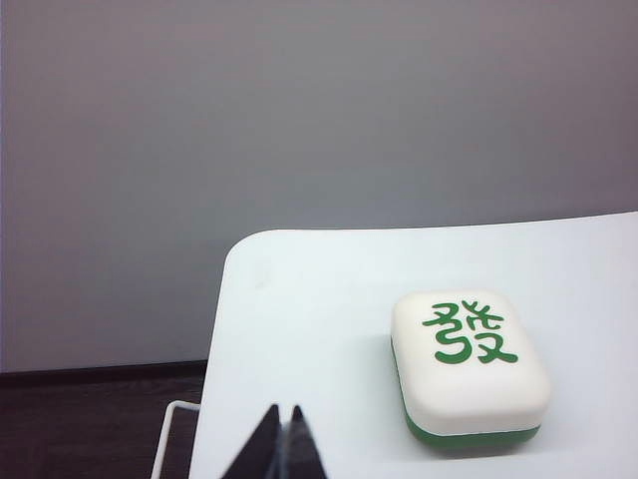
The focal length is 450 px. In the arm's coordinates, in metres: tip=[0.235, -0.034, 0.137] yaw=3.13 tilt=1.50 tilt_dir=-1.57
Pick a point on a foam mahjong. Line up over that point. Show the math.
Foam mahjong: at (469, 366)
Going straight down, the gripper lands: below the image
Gap right in the image ≈ 0.079 m
Gap up in the image ≈ 0.124 m
Image right, in the arm's axes = (cos(yaw), sin(yaw)) = (cos(3.13), sin(3.13)) = (-1.000, 0.012)
Image up, in the arm's axes = (-sin(yaw), cos(yaw)) = (-0.012, -1.000)
Move = gap right × image right + gap up × image up = 0.079 × (-1.000, 0.012) + 0.124 × (-0.012, -1.000) = (-0.080, -0.123) m
Goal = tip + move = (0.235, -0.034) + (-0.080, -0.123) = (0.155, -0.157) m
Length of the move = √((-0.080)² + (-0.123)²) = 0.147 m
Lined up already (within 0.02 m)? 0.147 ≥ 0.02, so no
